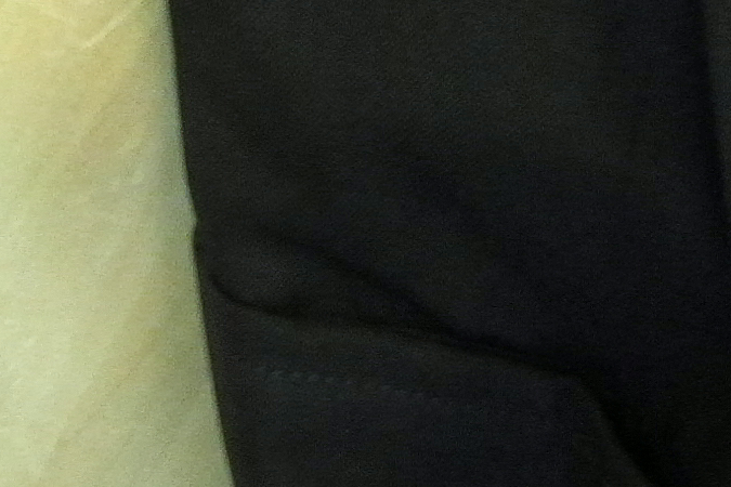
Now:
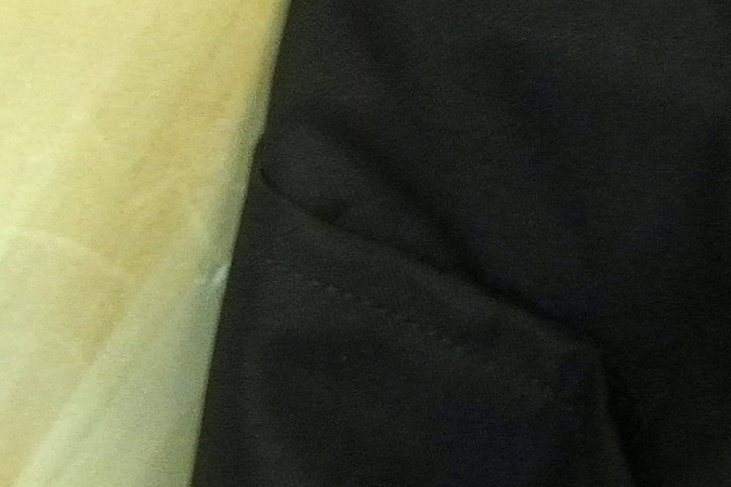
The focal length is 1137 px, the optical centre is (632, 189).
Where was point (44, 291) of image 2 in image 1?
out of view
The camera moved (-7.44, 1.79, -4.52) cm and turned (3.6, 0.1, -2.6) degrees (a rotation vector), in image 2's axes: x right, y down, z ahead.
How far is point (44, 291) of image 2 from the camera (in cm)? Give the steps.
Match in image 1: out of view, so can't triangulate
Estimated depth ≈ 21.9 cm
